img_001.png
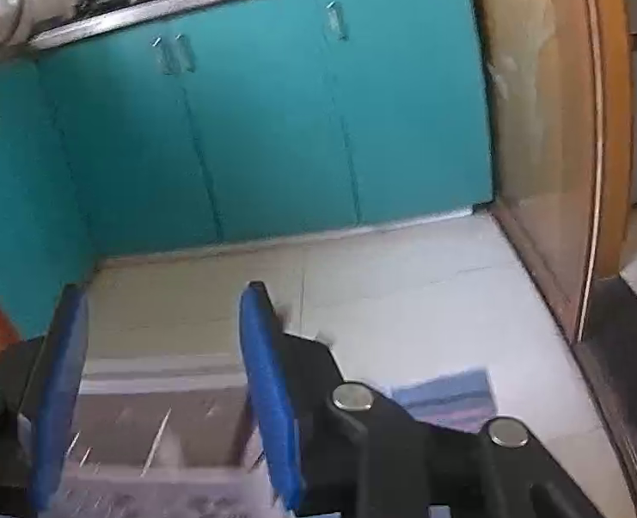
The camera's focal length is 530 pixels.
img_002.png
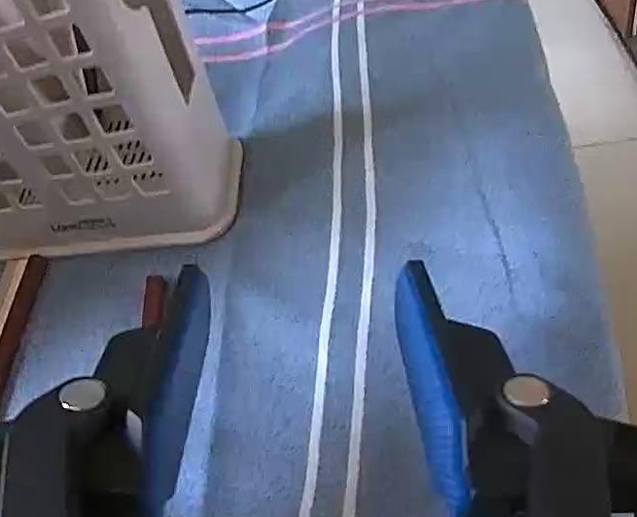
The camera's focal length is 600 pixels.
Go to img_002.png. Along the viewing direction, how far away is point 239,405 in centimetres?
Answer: 21 cm.
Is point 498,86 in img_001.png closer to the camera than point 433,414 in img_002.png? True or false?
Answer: False.
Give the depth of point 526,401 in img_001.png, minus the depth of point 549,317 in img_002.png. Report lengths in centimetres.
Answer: 82 cm.
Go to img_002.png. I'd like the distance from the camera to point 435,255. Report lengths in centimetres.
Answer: 22 cm.
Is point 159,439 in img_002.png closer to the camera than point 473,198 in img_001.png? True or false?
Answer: True.
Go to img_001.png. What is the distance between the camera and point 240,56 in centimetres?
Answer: 136 cm.
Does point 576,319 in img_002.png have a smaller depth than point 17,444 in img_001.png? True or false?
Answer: False.
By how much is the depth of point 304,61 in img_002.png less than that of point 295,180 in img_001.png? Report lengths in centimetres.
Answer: 126 cm.
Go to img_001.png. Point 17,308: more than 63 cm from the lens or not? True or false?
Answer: True.
